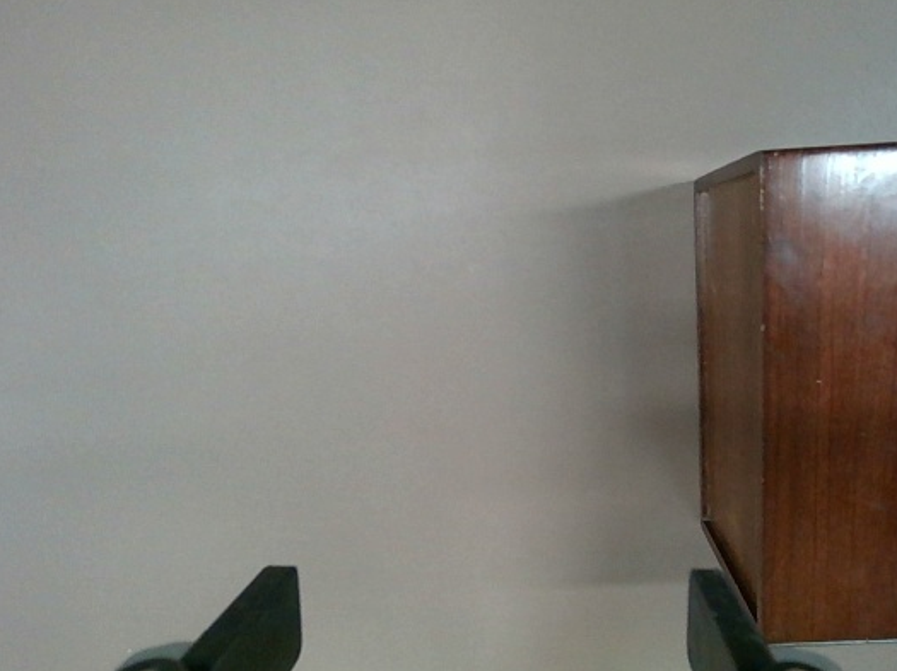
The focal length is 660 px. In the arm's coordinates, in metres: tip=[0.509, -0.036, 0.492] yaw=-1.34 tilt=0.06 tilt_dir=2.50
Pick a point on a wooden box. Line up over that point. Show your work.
Wooden box: pixel (889, 285)
Spot straight below the gripper: (547, 353)
Offset right in the picture: about 0.228 m
Offset up in the picture: about 0.068 m
Picture right, in the arm's axes = (cos(yaw), sin(yaw)) = (cos(-1.34), sin(-1.34)) = (0.229, -0.973)
Picture up, in the arm's axes = (-sin(yaw), cos(yaw)) = (0.973, 0.229)
Move = offset right * picture right + offset up * picture up = 0.228 * (0.229, -0.973) + 0.068 * (0.973, 0.229) = (0.118, -0.206) m
New position = tip + move = (0.509, -0.036) + (0.118, -0.206) = (0.627, -0.242) m
Distance to move = sqrt(0.118^2 + (-0.206)^2) = 0.237 m
Lined up before moving (within 0.02 m)? 0.237 >= 0.02, so no
